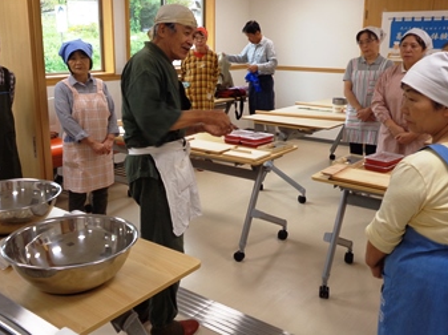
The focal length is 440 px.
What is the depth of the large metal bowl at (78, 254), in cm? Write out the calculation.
Opposite edges: (4, 259), (138, 231)
True span ≈ 37.6 cm
Span in the image = √((138 - 4)² + (259 - 231)²) = 137 px
Distance = focal length · true span / span in the image = 440 · 37.6 / 137 = 120.8 cm
